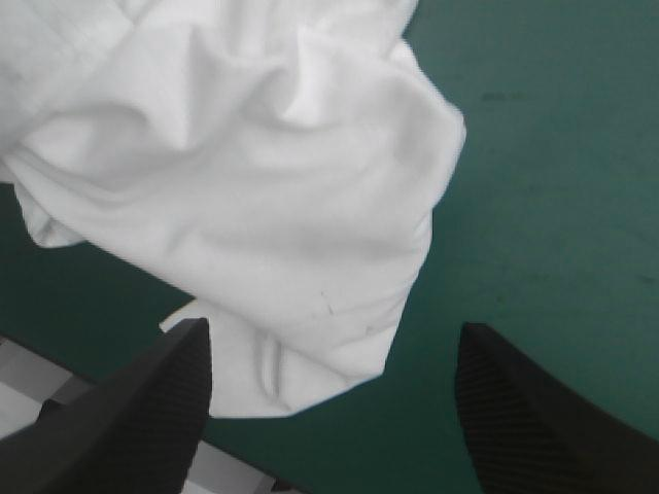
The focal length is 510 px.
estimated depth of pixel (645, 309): 24 cm.
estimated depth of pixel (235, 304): 24 cm.
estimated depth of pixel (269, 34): 22 cm.
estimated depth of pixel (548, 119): 22 cm.
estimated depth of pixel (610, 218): 23 cm.
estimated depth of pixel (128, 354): 28 cm.
